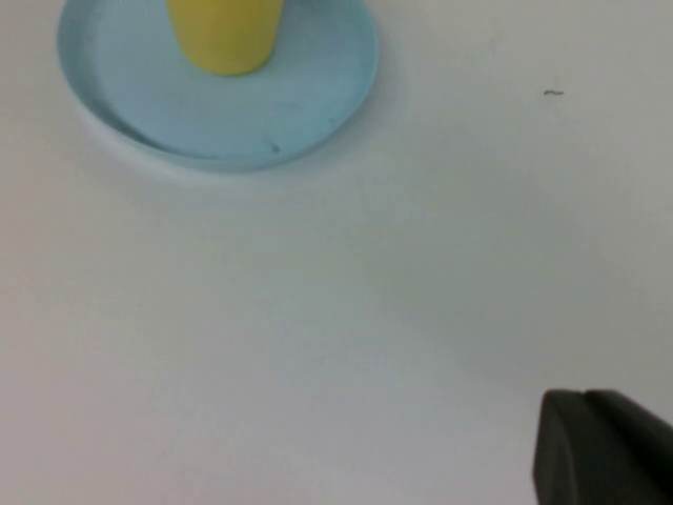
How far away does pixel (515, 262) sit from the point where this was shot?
approximately 35.9 centimetres
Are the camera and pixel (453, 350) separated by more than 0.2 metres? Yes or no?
yes
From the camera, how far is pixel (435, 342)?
approximately 33.3 centimetres
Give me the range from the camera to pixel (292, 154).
approximately 36.7 centimetres
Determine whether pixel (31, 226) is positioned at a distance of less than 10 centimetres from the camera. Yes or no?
no
